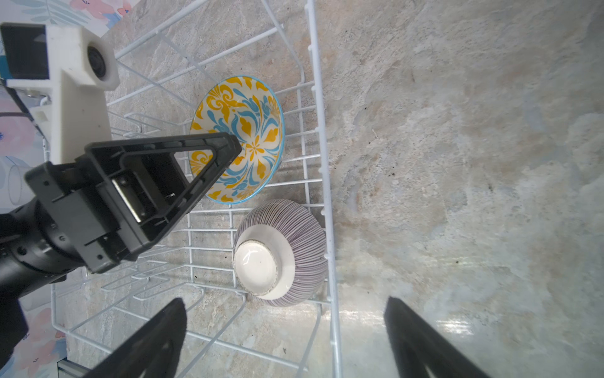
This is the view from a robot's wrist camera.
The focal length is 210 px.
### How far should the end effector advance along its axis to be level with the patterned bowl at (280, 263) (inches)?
3.3 inches

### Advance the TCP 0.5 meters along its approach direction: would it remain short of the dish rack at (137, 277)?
no

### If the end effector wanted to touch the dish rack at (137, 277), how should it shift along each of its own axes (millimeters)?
left: 286 millimeters / down: 244 millimeters / forward: 240 millimeters

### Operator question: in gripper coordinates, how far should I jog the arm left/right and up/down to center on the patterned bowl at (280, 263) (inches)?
left: 0.1 inches / down: 2.3 inches

